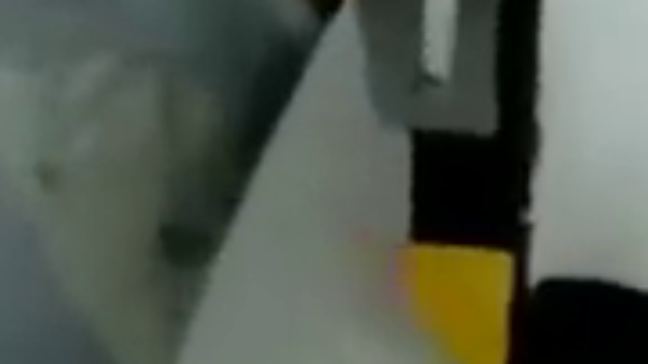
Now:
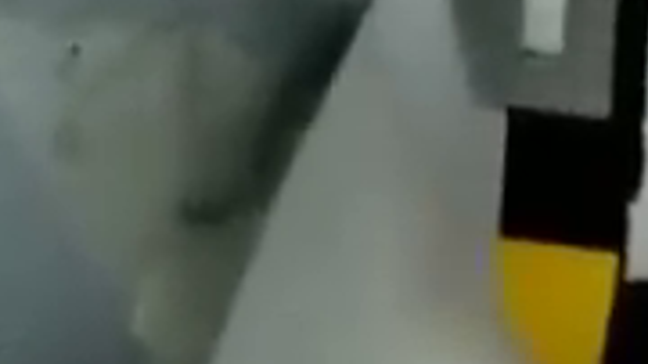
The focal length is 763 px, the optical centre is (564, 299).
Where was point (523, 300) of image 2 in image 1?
[432, 301]
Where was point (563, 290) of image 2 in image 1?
[466, 289]
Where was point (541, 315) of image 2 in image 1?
[450, 314]
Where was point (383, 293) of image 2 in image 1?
[324, 308]
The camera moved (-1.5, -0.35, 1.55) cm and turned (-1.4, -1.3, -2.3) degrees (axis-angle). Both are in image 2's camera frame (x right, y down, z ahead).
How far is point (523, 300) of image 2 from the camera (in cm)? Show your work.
Match in image 1: (432, 301)
Lens distortion: small
With the camera's turn undone = (432, 301) rotated by (1.4, 1.3, 2.3) degrees = (450, 277)
Disparity in x = 450 − 523 = -73 px
Pixels from centre = 450 − 564 = -114 px
Depth = (focal length × move right − pixels from centre × move ahead) ÷ disparity = (763 × (-1.5) − (-114) × 1.55) ÷ (-73) = (-1144.5 − (-176.7)) ÷ (-73) = -967.8 ÷ (-73) = 13.3 cm
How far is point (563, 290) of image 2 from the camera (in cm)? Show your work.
Match in image 1: (466, 289)
Lens distortion: small
With the camera's turn undone = (466, 289) rotated by (1.4, 1.3, 2.3) degrees = (484, 267)
Disparity in x = 484 − 563 = -79 px
Pixels from centre = 484 − 564 = -80 px
Depth = (focal length × move right − pixels from centre × move ahead) ÷ disparity = (763 × (-1.5) − (-80) × 1.55) ÷ (-79) = (-1144.5 − (-124)) ÷ (-79) = -1020.5 ÷ (-79) = 12.9 cm
